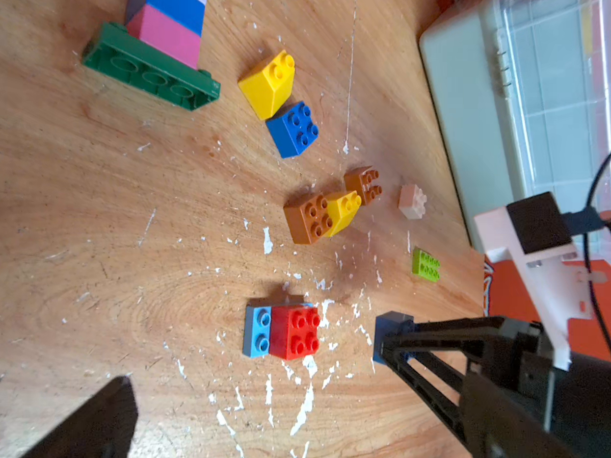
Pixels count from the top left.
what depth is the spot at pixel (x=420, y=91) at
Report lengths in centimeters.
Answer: 49.7
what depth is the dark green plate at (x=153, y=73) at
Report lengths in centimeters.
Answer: 16.8
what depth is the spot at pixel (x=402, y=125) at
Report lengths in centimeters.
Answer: 44.6
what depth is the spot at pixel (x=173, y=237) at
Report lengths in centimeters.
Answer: 20.1
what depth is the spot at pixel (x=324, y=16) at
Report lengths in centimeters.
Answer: 31.9
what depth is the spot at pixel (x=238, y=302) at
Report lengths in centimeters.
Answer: 23.8
